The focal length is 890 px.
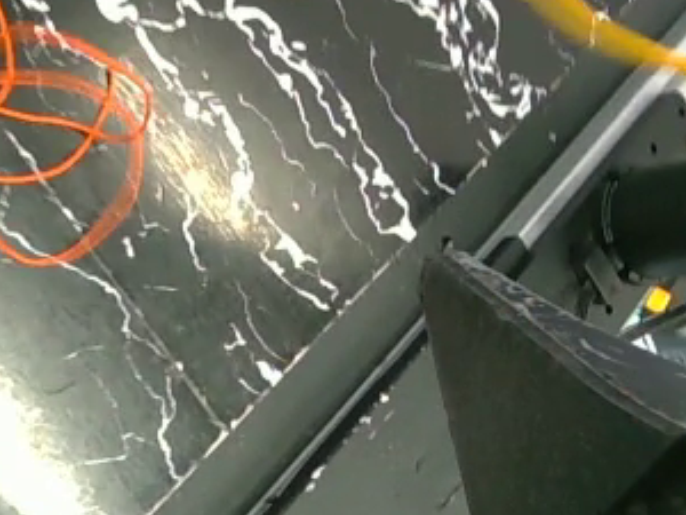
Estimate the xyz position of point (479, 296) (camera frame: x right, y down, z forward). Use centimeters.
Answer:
(1.9, 0.5, 13.3)

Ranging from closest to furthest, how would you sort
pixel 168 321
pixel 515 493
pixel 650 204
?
pixel 515 493, pixel 168 321, pixel 650 204

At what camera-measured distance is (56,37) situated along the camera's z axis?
0.355 meters

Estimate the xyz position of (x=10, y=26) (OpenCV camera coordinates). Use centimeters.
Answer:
(-13.6, -9.4, 34.4)

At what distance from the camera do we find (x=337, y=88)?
1.443ft

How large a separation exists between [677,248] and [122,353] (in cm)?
29.5

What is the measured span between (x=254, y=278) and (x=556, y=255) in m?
0.186

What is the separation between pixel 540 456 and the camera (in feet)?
0.370

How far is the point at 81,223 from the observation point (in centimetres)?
35.7

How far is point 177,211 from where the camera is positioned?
38.4 centimetres

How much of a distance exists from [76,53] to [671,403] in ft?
1.046

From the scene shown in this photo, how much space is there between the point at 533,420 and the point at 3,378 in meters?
0.269

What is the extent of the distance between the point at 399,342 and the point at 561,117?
0.179m

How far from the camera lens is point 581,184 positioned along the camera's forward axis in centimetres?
52.6

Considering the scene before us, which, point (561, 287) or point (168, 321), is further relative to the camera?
point (561, 287)

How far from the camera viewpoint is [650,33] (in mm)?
595

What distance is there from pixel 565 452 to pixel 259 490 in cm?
31.3

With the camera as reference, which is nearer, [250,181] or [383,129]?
[250,181]

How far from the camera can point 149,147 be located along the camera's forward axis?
0.378m

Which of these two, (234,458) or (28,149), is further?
(234,458)

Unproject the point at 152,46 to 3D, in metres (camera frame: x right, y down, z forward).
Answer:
(-0.084, -0.093, 0.382)

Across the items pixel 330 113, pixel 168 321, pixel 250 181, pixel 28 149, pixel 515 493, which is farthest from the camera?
pixel 330 113

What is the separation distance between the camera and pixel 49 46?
35.3 centimetres
